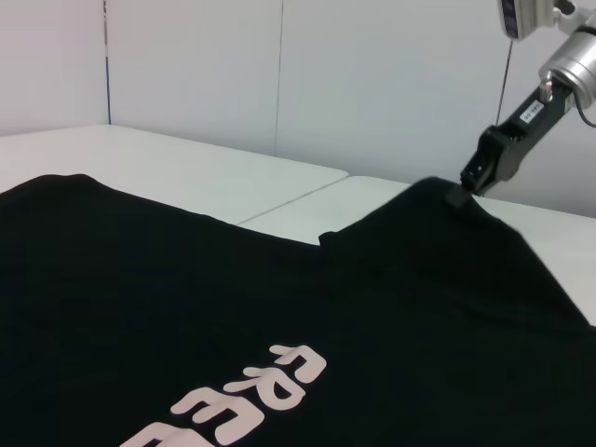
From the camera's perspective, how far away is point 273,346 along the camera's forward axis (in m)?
0.408

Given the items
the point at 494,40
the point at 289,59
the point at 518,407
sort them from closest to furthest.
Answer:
the point at 518,407 → the point at 494,40 → the point at 289,59

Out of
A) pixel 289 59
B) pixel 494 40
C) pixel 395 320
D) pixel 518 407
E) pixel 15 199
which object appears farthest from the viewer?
pixel 289 59

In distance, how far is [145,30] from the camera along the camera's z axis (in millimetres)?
1030

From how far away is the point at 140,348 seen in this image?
0.395 m

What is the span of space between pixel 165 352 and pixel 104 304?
0.287 ft

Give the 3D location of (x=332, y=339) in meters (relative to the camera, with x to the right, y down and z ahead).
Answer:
(0.031, 0.084, 0.422)

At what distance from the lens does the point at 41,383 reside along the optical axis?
1.161 feet

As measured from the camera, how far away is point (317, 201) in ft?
2.465

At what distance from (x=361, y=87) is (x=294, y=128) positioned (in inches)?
5.34

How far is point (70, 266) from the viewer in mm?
509

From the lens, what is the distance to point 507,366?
400 mm

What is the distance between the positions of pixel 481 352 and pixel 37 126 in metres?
0.898

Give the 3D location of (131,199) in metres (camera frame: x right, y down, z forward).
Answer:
(-0.192, -0.033, 0.685)

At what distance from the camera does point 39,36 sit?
98.8cm

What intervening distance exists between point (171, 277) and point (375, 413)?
0.234 metres

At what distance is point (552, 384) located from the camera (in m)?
0.382

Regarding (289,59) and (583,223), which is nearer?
(583,223)

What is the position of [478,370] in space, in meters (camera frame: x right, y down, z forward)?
(0.129, 0.099, 0.394)

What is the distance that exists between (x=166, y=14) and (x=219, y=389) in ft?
2.693

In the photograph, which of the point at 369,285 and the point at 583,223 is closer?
the point at 369,285

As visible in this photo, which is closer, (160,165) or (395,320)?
(395,320)

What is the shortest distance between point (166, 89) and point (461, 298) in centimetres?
74.3
